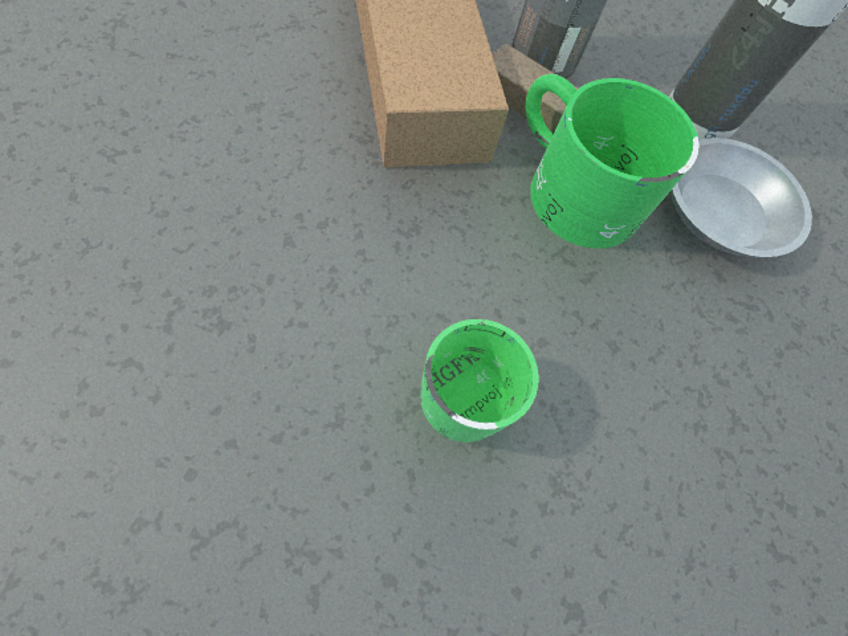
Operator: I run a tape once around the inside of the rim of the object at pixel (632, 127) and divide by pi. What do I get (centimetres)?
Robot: About 7.1 centimetres.
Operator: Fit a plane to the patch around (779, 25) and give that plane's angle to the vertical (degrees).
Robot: About 0°.
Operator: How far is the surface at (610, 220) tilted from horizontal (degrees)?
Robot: About 90°.
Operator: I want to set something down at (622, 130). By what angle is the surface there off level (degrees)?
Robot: About 90°.
